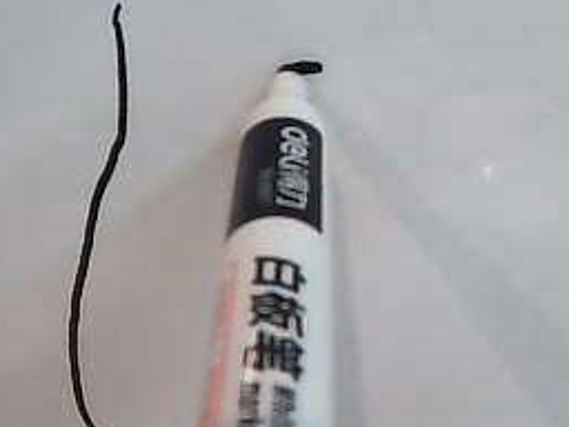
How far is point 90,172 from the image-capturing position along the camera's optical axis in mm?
222

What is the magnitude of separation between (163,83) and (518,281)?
80 millimetres

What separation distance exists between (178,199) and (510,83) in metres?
0.08

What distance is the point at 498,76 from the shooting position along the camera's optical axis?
0.554 feet

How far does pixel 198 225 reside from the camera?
0.701 ft

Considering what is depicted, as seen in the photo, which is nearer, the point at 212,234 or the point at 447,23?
the point at 447,23

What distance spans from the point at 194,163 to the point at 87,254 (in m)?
0.04

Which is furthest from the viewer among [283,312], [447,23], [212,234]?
[212,234]

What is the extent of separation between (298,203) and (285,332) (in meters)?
0.03

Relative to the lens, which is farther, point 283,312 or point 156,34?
point 156,34

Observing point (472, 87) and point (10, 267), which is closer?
point (472, 87)

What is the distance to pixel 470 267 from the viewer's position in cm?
18.5

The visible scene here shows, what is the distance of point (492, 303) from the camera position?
7.32 inches

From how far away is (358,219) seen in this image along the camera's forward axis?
19.3 cm

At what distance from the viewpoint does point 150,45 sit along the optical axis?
7.88 inches

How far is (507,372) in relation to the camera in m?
0.19

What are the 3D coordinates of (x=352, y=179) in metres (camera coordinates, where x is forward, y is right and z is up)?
(0.190, 0.013, 0.007)

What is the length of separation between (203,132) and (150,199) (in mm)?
23

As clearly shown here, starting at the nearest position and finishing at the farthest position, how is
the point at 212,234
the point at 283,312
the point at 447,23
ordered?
the point at 283,312 → the point at 447,23 → the point at 212,234

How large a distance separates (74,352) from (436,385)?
0.304 feet

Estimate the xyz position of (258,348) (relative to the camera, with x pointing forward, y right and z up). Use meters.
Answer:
(0.119, -0.003, -0.016)

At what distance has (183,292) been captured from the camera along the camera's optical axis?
224 mm

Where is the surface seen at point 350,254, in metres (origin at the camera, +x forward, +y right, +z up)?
(0.197, 0.013, -0.008)
